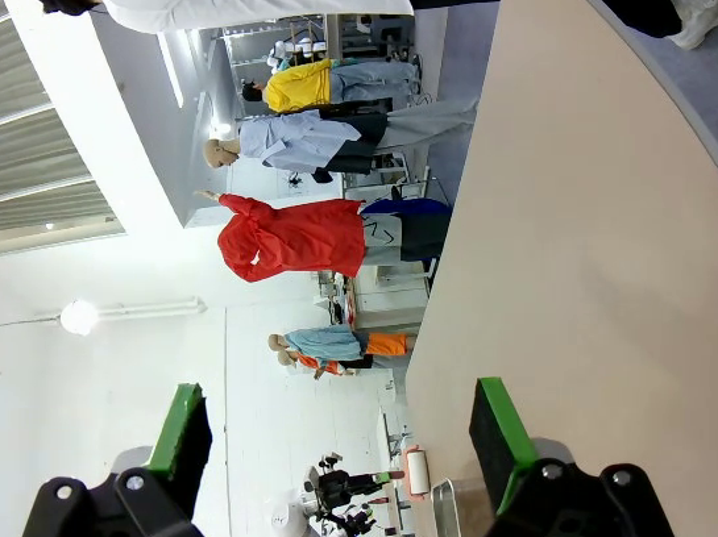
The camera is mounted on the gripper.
Compute the depth of point (191, 257) in camera coordinates.
around 5.01 meters
Distance from camera: which is greater, point (584, 354) or point (178, 444)?
point (584, 354)
Give the 3D distance separating point (191, 257) and the table at (582, 274).
around 5.08 meters
what is distance of the table at (582, 274) to the camera
around 0.33 meters
Of the two, point (556, 70) and point (277, 416), which is closest to the camera?
point (556, 70)
Between point (556, 70) and point (178, 444), what's the distance?
around 0.35 meters
the depth at point (34, 302)?
around 5.09 meters
How far off is point (365, 161) from whoever took this picture?
around 2.61 meters
